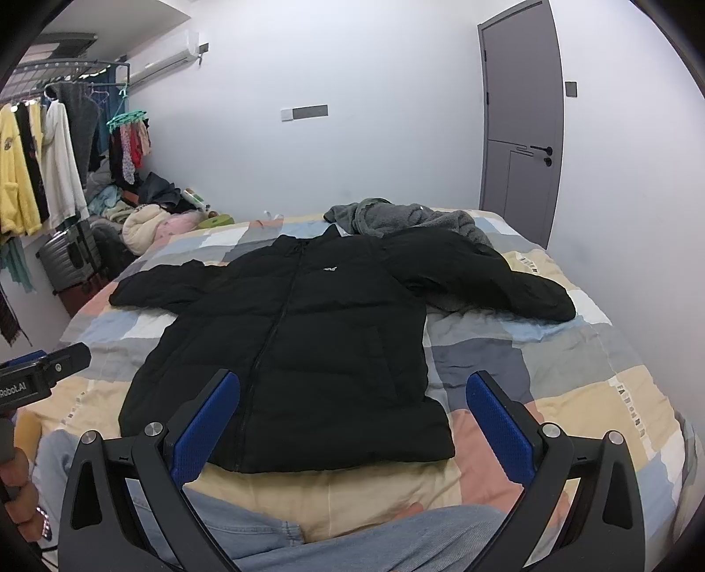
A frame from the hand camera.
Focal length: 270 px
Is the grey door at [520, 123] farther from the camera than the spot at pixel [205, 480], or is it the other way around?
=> the grey door at [520, 123]
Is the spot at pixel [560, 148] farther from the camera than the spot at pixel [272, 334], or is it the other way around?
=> the spot at pixel [560, 148]
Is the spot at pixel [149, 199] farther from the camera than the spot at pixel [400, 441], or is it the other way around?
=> the spot at pixel [149, 199]
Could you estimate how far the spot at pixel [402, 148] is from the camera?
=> 1.784m
